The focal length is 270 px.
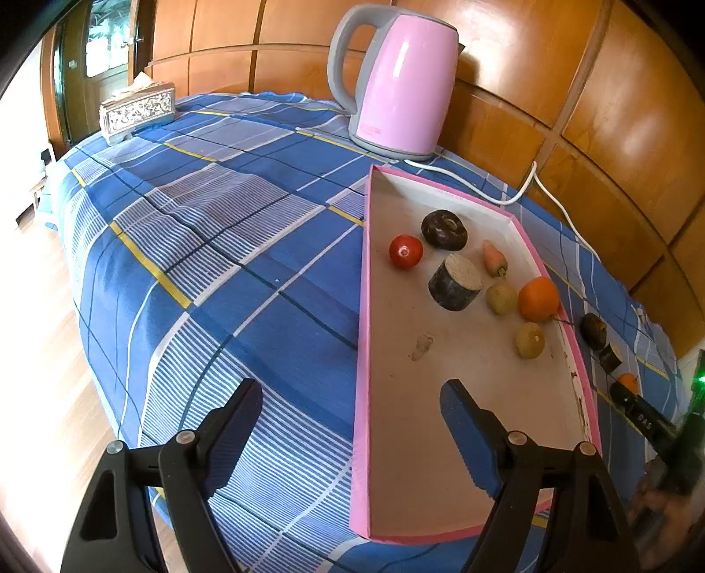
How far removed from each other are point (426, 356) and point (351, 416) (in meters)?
0.060

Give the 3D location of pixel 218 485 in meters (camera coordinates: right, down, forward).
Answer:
(-0.039, 0.053, 0.061)

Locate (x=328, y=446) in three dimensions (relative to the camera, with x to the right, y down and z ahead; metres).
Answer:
(-0.011, 0.072, 0.126)

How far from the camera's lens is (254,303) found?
0.160 meters

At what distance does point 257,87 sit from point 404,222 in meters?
0.697

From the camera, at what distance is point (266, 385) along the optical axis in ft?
0.446

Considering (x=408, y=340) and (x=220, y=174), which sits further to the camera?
(x=220, y=174)

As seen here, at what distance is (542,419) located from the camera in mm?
149

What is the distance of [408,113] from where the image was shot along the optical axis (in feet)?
0.969

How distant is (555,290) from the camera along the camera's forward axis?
186 mm

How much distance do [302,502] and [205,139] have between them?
0.467 m

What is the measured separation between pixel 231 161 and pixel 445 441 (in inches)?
14.00

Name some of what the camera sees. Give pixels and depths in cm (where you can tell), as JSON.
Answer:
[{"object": "silver tissue box", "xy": [136, 109]}, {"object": "pink tray", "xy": [364, 353], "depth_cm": 13.1}, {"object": "pink kettle", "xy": [403, 79], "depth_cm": 25.8}, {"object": "blue checked cloth", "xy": [229, 247], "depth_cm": 18.6}]

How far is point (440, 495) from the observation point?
0.112 m

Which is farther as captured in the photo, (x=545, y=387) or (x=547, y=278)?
(x=547, y=278)

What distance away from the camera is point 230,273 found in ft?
0.558

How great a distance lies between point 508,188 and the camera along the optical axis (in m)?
0.405

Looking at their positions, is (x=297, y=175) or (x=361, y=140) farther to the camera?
(x=361, y=140)
